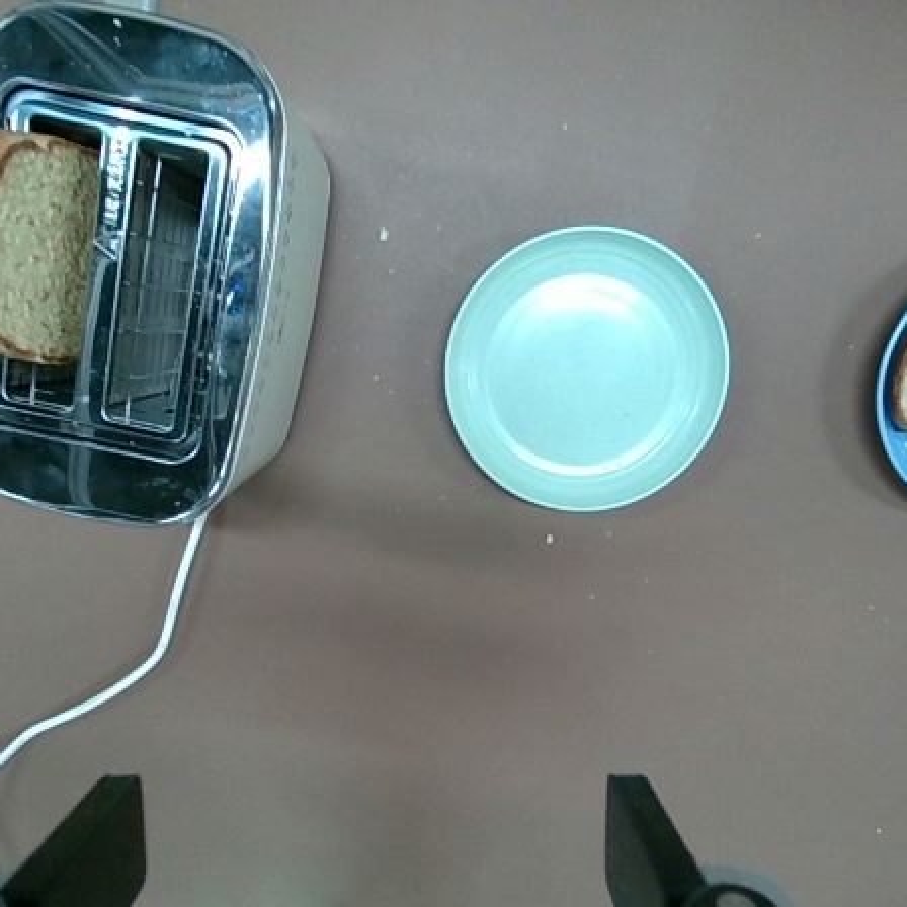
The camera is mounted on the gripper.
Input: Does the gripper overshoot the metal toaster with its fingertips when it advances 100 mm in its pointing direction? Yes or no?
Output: no
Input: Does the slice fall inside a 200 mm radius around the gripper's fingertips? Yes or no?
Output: no
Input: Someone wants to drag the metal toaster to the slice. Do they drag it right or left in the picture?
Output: left
